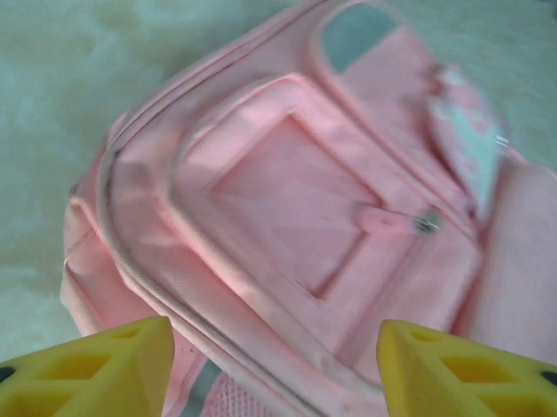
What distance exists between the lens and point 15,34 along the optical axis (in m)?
0.24

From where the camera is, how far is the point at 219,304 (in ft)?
0.45

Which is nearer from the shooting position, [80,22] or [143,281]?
[143,281]

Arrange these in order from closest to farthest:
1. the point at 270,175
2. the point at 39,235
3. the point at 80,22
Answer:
the point at 270,175
the point at 39,235
the point at 80,22

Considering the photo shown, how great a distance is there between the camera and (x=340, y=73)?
0.699 ft

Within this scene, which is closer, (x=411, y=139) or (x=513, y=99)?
(x=411, y=139)

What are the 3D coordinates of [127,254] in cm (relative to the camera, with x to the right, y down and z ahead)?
(-5.7, 1.7, 13.4)

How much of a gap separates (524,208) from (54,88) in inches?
13.11

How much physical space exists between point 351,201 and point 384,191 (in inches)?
0.94

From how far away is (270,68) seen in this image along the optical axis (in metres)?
0.21

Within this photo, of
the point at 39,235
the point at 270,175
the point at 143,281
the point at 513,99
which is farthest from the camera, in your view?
the point at 513,99

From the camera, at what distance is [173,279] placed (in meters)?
0.14

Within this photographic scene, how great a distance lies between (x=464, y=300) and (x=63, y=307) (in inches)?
8.92

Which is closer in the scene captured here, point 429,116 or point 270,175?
point 270,175

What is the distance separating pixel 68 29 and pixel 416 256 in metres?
0.29

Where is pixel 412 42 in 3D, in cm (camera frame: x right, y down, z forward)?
(10.5, -12.8, 25.6)

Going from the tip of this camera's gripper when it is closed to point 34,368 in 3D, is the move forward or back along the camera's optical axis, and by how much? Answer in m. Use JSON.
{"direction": "back", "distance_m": 0.029}

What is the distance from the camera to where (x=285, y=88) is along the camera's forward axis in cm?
18.5

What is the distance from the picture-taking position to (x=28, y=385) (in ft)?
0.20

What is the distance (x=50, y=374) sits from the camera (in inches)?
2.60

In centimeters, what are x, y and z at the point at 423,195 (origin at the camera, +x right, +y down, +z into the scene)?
(8.8, -0.9, 19.8)

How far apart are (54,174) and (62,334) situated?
0.10 meters

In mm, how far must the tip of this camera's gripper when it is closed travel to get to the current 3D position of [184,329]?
52

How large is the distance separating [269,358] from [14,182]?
0.19 meters

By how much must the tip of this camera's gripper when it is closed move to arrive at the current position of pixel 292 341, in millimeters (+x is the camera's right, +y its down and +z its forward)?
(7, 19, 45)

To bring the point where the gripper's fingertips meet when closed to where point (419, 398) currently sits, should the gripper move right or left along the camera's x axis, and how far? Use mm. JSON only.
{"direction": "right", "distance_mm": 29}

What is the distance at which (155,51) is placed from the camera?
0.919 ft
